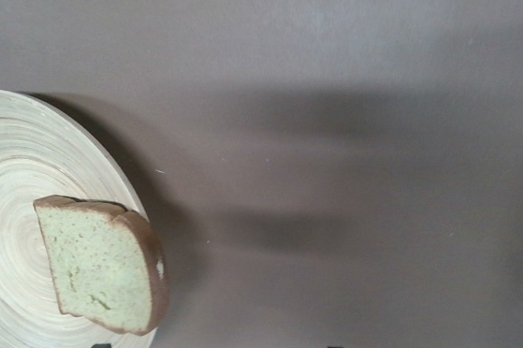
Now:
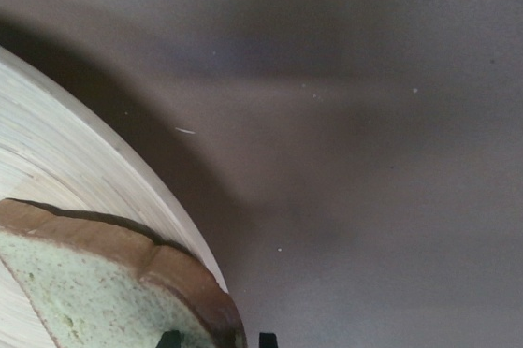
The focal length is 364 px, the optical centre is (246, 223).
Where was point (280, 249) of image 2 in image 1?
[209, 242]
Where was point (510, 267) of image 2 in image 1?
[331, 255]
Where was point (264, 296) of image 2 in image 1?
[200, 273]
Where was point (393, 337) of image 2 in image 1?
[277, 303]
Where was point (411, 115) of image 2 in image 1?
[269, 170]
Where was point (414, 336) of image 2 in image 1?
[289, 303]
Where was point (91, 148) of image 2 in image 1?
[110, 175]
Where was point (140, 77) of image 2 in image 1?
[139, 142]
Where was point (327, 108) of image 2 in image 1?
[230, 164]
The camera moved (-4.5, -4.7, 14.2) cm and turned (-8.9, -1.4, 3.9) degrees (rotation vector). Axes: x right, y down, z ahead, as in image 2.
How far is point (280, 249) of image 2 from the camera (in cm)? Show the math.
In image 1: (209, 242)
Lens distortion: small
Corrected for the turn = (209, 242) rotated by (8.9, 1.4, -3.9) degrees = (217, 188)
Shift in x = 217 - 280 = -63 px
Pixels from centre = 217 - 246 = -29 px
Depth = (focal length * move right - pixels from centre * move ahead) / shift = (364 * (-4.5) - (-29) * 14.2) / (-63) = (-1638 - (-411.8)) / (-63) = -1226.2 / (-63) = 19.5 cm
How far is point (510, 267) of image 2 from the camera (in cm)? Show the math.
In image 1: (331, 255)
Lens distortion: small
Corrected for the turn = (331, 255) rotated by (8.9, 1.4, -3.9) degrees = (340, 192)
Shift in x = 340 - 510 = -170 px
Pixels from centre = 340 - 246 = 94 px
Depth = (focal length * move right - pixels from centre * move ahead) / shift = (364 * (-4.5) - 94 * 14.2) / (-170) = (-1638 - 1334.8) / (-170) = -2972.8 / (-170) = 17.5 cm
